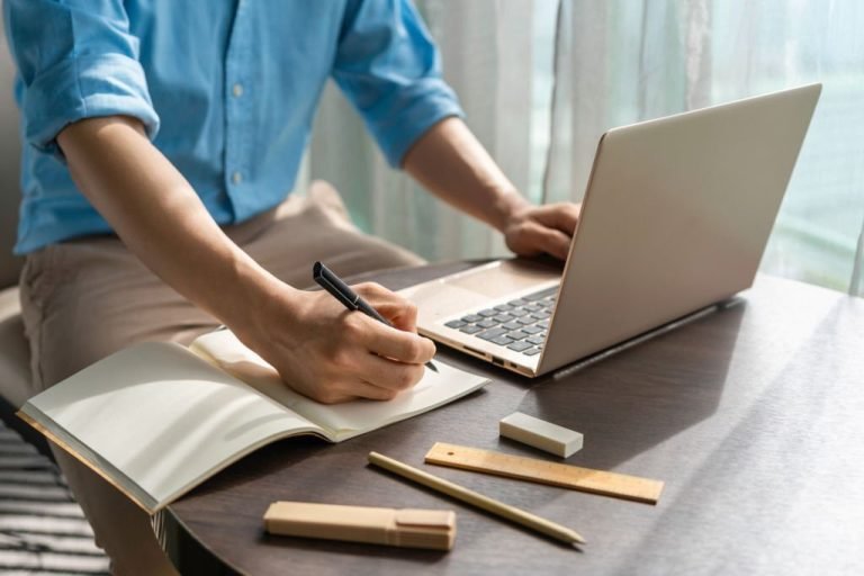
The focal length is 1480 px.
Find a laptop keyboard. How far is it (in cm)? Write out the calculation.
Pixel: (512, 322)
Edge pixels: (444, 325), (551, 314)
Size in the image = √((551 − 444)² + (325 − 314)²) = 108 px
Real size ≈ 8.7 cm
Depth = focal length × real size ÷ size in the image = 1480 × 8.7 ÷ 108 = 119.2 cm
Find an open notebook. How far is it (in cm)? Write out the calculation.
Pixel: (200, 414)
Edge pixels: (18, 414), (487, 380)
Size in the image = √((487 − 18)² + (414 − 380)²) = 470 px
Real size ≈ 32.6 cm
Depth = focal length × real size ÷ size in the image = 1480 × 32.6 ÷ 470 = 102.7 cm
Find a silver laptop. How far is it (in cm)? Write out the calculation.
Pixel: (635, 240)
Edge pixels: (466, 351), (820, 91)
Size in the image = √((820 − 466)² + (351 − 91)²) = 439 px
Real size ≈ 33.6 cm
Depth = focal length × real size ÷ size in the image = 1480 × 33.6 ÷ 439 = 113.3 cm
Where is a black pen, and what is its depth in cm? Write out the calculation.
Pixel: (349, 296)
Edge pixels: (312, 267), (437, 368)
Size in the image = √((437 − 312)² + (368 − 267)²) = 161 px
Real size ≈ 11.6 cm
Depth = focal length × real size ÷ size in the image = 1480 × 11.6 ÷ 161 = 106.6 cm
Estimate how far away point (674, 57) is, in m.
1.60
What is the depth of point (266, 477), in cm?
97.3
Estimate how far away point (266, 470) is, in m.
0.98
